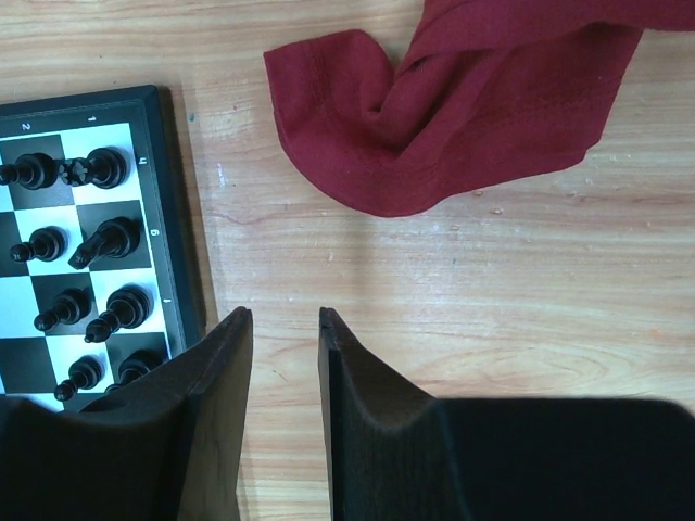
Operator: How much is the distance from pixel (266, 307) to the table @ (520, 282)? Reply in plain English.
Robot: The vector from pixel (266, 307) to the table @ (520, 282) has a length of 4.7 in.
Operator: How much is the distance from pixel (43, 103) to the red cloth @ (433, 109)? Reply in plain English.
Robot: The vector from pixel (43, 103) to the red cloth @ (433, 109) has a length of 6.5 in.
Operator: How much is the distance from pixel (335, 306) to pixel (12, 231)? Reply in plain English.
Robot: The vector from pixel (335, 306) to pixel (12, 231) has a length of 6.2 in.
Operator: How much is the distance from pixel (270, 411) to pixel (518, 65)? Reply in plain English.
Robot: The vector from pixel (270, 411) to pixel (518, 65) has a length of 7.7 in.
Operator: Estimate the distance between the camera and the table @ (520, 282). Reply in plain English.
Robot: The z-distance from the camera to the table @ (520, 282) is 8.6 in.
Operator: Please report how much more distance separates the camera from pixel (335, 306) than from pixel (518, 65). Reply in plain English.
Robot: Pixel (335, 306) sits deeper in the scene than pixel (518, 65), by 1.6 in.
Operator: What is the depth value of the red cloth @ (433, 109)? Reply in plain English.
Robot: Relative to the camera, the red cloth @ (433, 109) sits at a depth of 6.5 in.
